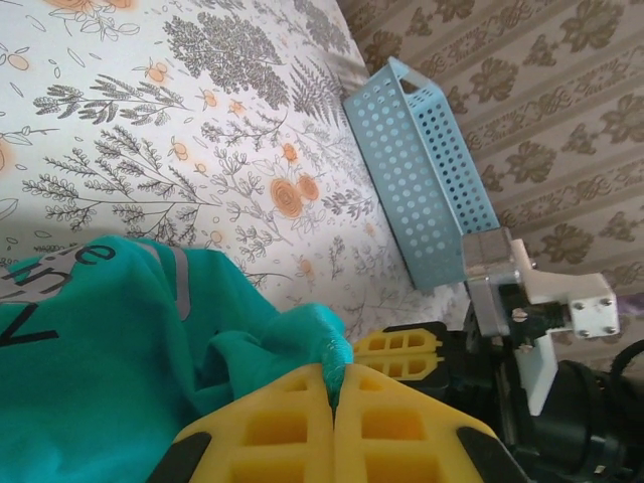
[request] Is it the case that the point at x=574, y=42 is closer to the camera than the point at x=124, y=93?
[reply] no
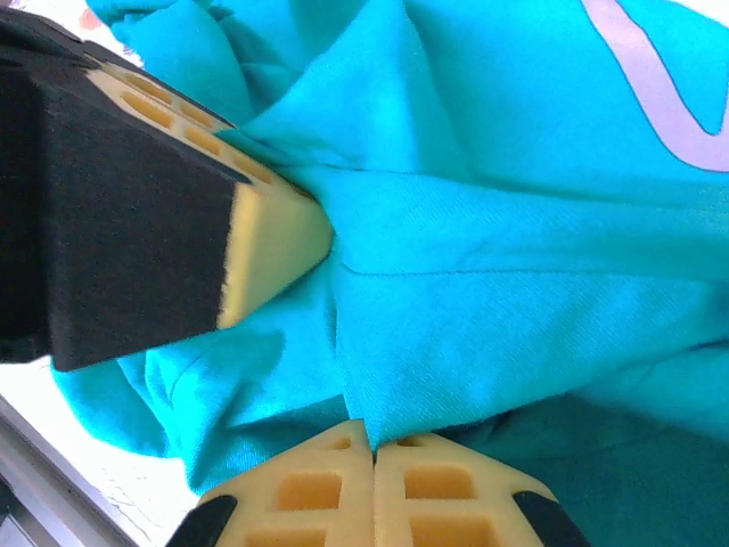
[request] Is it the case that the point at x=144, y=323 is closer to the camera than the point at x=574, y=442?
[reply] yes
